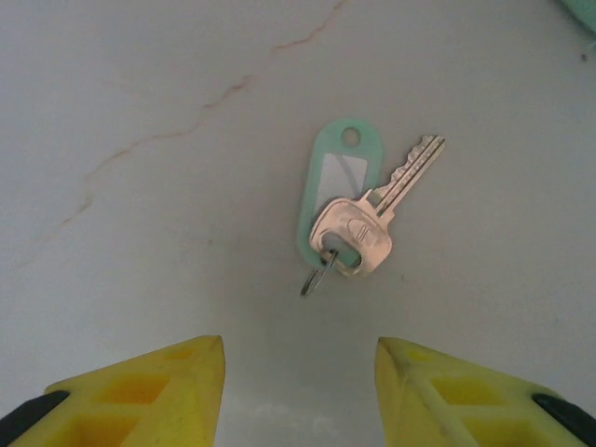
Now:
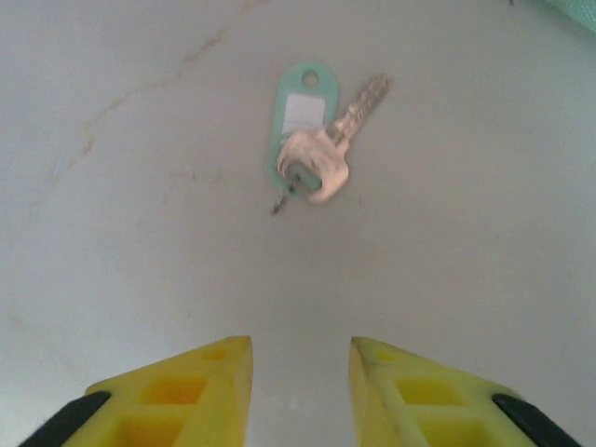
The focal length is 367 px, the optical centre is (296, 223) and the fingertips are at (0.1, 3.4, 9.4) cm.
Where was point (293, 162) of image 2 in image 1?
[329, 234]
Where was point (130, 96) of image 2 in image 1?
[138, 145]
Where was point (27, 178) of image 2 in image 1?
[11, 237]
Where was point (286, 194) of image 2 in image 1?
[319, 268]
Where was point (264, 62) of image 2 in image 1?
[298, 115]
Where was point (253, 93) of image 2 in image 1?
[284, 151]
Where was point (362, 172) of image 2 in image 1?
[407, 246]
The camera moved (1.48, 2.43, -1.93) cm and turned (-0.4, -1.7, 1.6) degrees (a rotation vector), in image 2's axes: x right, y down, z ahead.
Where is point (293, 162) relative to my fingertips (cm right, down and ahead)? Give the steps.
Same point in image 1: (329, 234)
Lens distortion: small
Corrected for the turn = (329, 234) rotated by (0.4, 1.7, -1.6) degrees = (340, 230)
Shift in y = 230 - 162 = 68 px
Pixels from centre = 230 - 223 = 7 px
Depth = (focal length × move down - pixels from centre × move ahead) / shift = (367 × 2.43 - 7 × (-1.93)) / 68 = (891.81 - (-13.51)) / 68 = 905.32 / 68 = 13.3 cm
Right of the camera = (x - centre x) × depth / focal length = (293 - 296) × 13.3 / 367 = -0.1 cm
Down from the camera = (y - centre y) × depth / focal length = (162 - 223) × 13.3 / 367 = -2.2 cm
From the fingertips = (right, down, depth) - fingertips = (-0.1, -2.2, 13.3) - (0.1, 3.4, 9.4) = (-0.2, -5.6, 3.9) cm
Between the fingers? no
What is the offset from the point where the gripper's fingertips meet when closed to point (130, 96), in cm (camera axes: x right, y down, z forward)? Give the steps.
Same point in image 1: (138, 145)
Lens distortion: small
Corrected for the turn = (138, 145) rotated by (0.4, 1.7, -1.6) degrees = (148, 148)
Shift in y = 148 - 96 = 52 px
Pixels from centre = 148 - 223 = -75 px
Depth = (focal length × move down - pixels from centre × move ahead) / shift = (367 × 2.43 - (-75) × (-1.93)) / 52 = (891.81 - 144.75) / 52 = 747.06 / 52 = 14.4 cm
Right of the camera = (x - centre x) × depth / focal length = (130 - 296) × 14.4 / 367 = -6.5 cm
Down from the camera = (y - centre y) × depth / focal length = (96 - 223) × 14.4 / 367 = -5.0 cm
From the fingertips = (right, down, depth) - fingertips = (-6.5, -5.0, 14.4) - (0.1, 3.4, 9.4) = (-6.6, -8.4, 5.0) cm
Between the fingers? no
